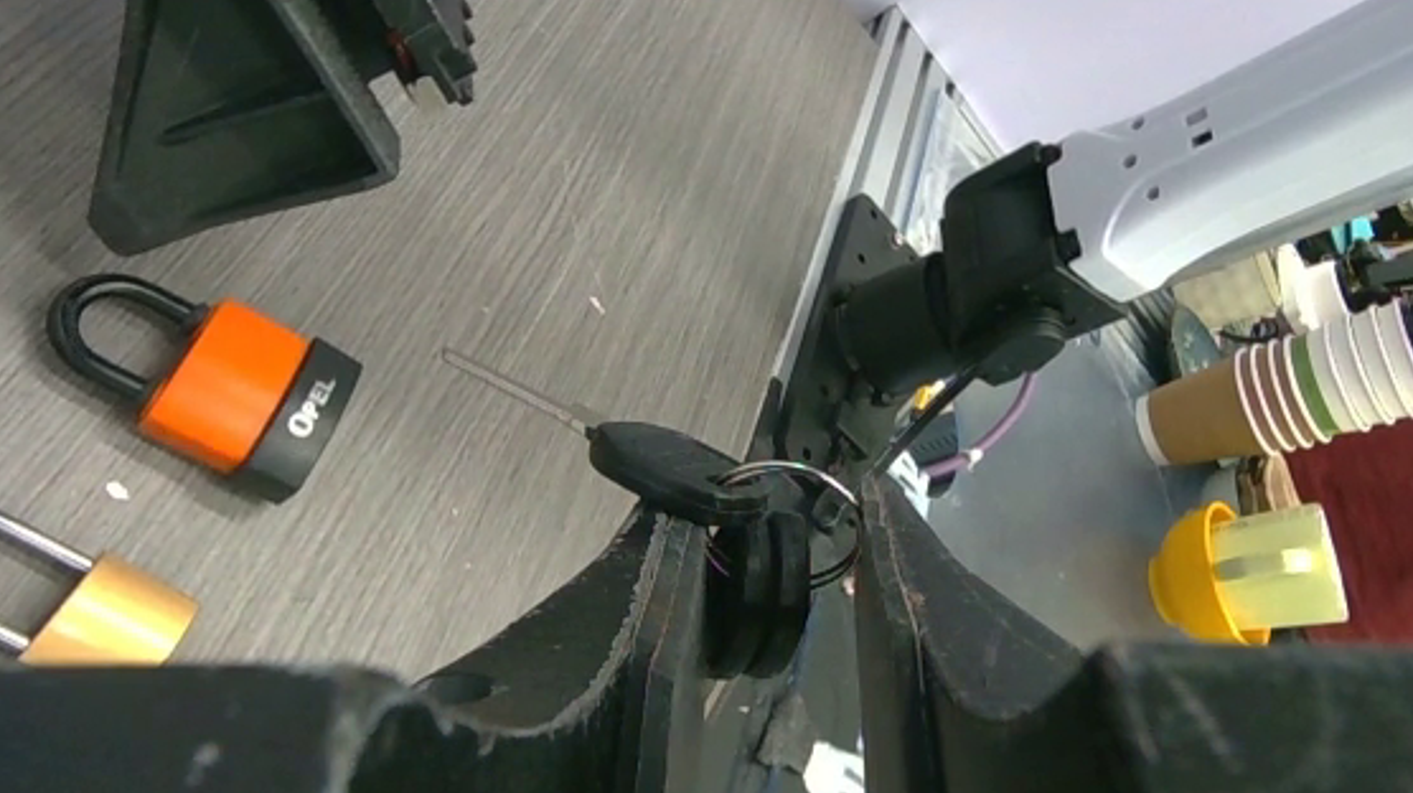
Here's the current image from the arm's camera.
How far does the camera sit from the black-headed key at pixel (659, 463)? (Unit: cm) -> Looks like 14.9 centimeters.
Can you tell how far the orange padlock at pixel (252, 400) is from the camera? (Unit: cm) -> I'd estimate 26.3 centimeters.
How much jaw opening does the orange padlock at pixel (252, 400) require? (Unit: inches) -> roughly 1.6 inches
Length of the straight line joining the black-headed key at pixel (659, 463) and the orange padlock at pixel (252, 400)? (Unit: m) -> I'd say 0.170 meters.
